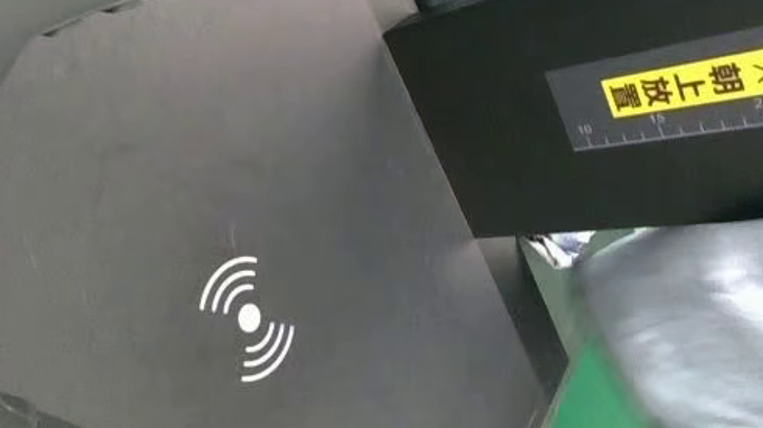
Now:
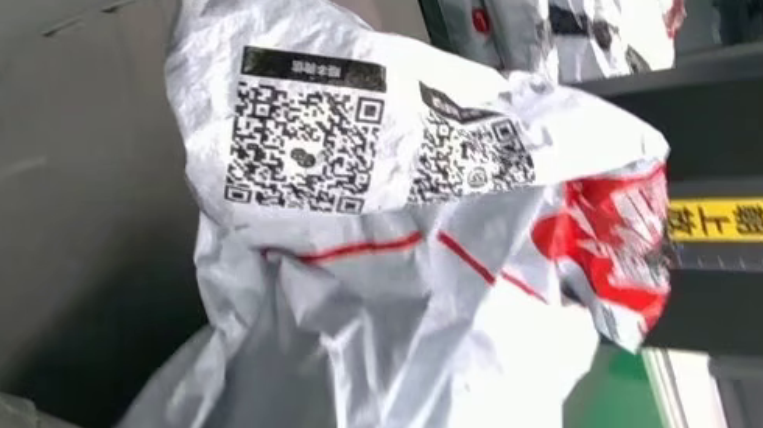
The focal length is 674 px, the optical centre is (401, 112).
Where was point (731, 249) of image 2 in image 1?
[710, 112]
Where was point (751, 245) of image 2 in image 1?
[729, 104]
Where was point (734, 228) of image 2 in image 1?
[711, 89]
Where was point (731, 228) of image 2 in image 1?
[707, 90]
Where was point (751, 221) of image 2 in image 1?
[727, 80]
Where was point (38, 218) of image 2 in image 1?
out of view
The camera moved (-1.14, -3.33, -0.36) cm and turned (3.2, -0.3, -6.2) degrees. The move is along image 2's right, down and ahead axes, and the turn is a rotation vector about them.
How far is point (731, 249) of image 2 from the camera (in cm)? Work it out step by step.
Same point in image 1: (710, 112)
Lens distortion: small
Without the rotation = (710, 112) rotated by (-3.2, 0.3, 6.2) degrees = (711, 183)
Parallax in y = 183 - 249 = -66 px
Pixels from centre = 183 - 112 = 71 px
Depth = (focal length · move down - pixels from centre · move ahead) / parallax = (674 · (-3.33) - 71 · (-0.36)) / (-66) = (-2244.42 - (-25.56)) / (-66) = -2218.86 / (-66) = 33.6 cm
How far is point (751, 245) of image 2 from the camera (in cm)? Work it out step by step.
Same point in image 1: (729, 104)
Lens distortion: small
Without the rotation = (729, 104) rotated by (-3.2, 0.3, 6.2) degrees = (731, 177)
Parallax in y = 177 - 245 = -68 px
Pixels from centre = 177 - 112 = 65 px
Depth = (focal length · move down - pixels from centre · move ahead) / parallax = (674 · (-3.33) - 65 · (-0.36)) / (-68) = (-2244.42 - (-23.4)) / (-68) = -2221.02 / (-68) = 32.7 cm
